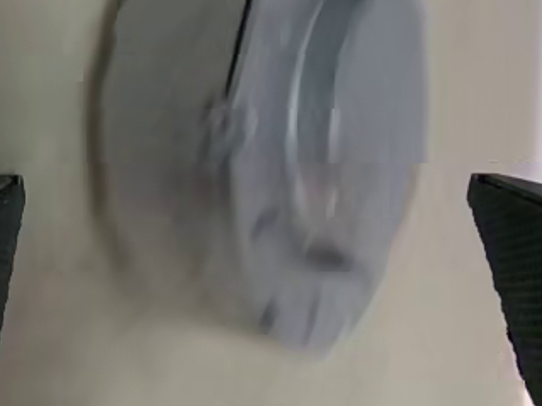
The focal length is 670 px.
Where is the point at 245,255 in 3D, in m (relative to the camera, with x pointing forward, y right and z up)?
(0.100, -0.004, -0.008)

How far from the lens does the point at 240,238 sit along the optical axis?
0.099m

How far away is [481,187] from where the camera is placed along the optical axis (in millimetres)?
105

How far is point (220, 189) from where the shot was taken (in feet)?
0.314

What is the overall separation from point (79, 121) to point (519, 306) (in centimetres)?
6.9

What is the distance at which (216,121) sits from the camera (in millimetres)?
93

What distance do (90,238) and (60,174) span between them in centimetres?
1.3

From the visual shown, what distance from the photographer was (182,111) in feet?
0.317

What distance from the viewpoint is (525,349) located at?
0.097m

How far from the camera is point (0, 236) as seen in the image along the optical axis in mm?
85

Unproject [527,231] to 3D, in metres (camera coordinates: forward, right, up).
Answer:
(0.093, 0.033, -0.004)

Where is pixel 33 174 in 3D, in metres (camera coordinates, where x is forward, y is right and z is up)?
(0.097, -0.035, 0.004)

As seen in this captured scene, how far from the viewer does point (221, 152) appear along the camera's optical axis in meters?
0.093

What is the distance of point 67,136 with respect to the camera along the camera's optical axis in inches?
4.02
